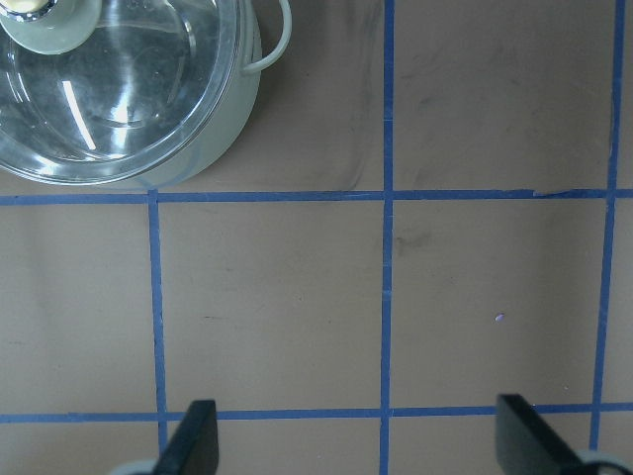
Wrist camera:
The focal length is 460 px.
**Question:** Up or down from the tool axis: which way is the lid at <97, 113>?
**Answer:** To aim directly at the lid at <97, 113>, the end effector must shift, in its own frame, up.

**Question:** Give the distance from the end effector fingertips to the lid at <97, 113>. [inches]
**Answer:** Distance from the claw tips to the lid at <97, 113> is estimated at 13.6 inches.

